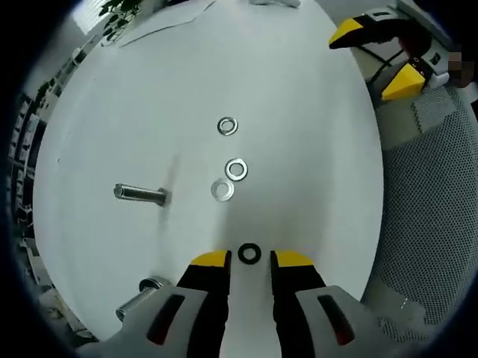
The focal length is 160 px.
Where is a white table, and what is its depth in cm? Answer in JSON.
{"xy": [299, 112], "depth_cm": 14.3}
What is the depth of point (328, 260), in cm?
12.1
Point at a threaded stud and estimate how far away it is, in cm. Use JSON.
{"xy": [141, 194], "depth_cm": 9.4}
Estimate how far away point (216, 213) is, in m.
0.130
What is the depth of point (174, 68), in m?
0.160
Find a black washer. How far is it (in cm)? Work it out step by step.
Location: (249, 253)
Opposite edges: (237, 253), (261, 253)
Apparent size = 261 - 237 = 24 px
Actual size ~ 2.0 cm
Depth = focal length * actual size / apparent size = 160 * 2.0 / 24 = 13.3 cm
